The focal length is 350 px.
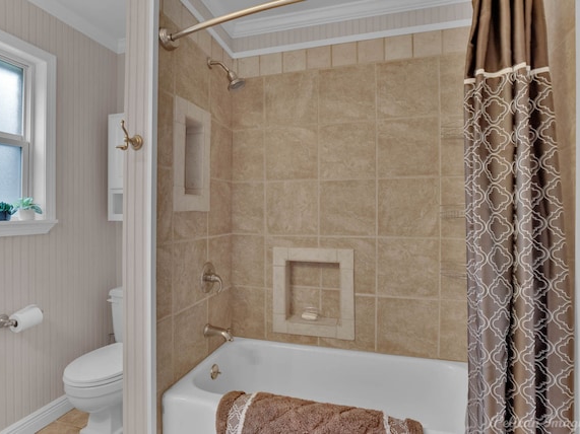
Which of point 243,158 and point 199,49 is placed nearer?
point 199,49

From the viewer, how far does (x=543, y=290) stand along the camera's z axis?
1031 mm

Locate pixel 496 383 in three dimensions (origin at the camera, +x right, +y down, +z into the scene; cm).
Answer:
(59, 48, 103)

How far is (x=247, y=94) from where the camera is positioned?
215 centimetres

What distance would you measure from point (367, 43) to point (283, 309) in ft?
5.23

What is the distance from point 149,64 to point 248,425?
1.38 m

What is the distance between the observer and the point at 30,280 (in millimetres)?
2067

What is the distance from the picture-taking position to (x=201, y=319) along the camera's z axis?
1738mm

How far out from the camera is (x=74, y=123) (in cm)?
234

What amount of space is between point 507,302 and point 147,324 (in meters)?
1.22

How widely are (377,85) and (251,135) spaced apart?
2.53 feet

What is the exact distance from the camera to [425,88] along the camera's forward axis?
6.19 ft

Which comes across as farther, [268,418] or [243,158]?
[243,158]

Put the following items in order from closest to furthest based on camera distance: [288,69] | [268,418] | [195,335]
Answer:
[268,418] < [195,335] < [288,69]

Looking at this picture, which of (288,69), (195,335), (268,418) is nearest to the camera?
(268,418)

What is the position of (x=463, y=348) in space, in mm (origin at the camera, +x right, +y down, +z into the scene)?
(893, 678, 1852)

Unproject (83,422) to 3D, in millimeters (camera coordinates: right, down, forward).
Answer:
(-1295, 1291, 2167)

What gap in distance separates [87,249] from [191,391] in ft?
5.05

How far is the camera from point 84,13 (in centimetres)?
231

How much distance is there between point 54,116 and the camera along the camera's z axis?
2.19 metres

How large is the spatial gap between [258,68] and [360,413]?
1883 mm

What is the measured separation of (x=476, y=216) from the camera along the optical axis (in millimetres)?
1079
